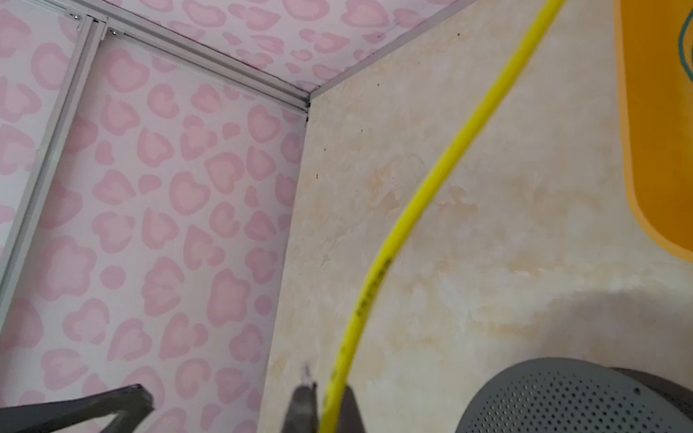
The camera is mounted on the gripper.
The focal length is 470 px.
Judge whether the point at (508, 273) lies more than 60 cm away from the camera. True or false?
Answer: False
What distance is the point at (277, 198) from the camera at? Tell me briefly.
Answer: About 90.3 cm.
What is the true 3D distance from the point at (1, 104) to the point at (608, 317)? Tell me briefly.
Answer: Best guess: 79.4 cm.
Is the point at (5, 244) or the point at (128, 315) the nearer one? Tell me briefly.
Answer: The point at (5, 244).
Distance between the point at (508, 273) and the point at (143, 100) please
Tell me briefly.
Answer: Straight line: 63.7 cm.
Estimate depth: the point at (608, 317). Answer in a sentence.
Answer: It's 36.6 cm away.
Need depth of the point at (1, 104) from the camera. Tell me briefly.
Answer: Depth: 65.1 cm.
